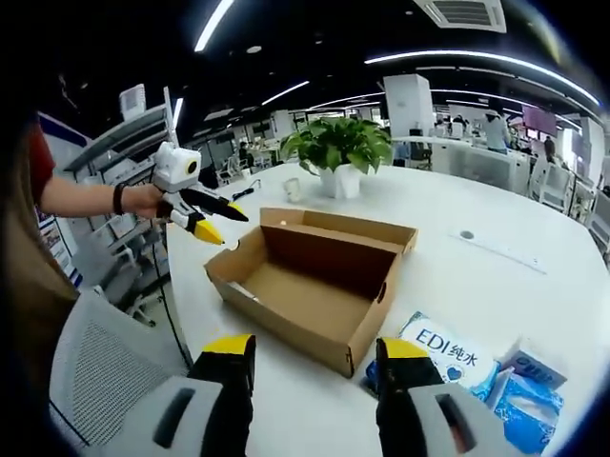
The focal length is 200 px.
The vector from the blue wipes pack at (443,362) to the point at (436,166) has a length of 331 cm.
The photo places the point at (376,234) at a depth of 42 cm.
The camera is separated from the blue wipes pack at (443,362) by 14 cm.
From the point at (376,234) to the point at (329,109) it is 644 cm.
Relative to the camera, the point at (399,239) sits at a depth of 39 cm.
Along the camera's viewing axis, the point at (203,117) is 409 cm out.
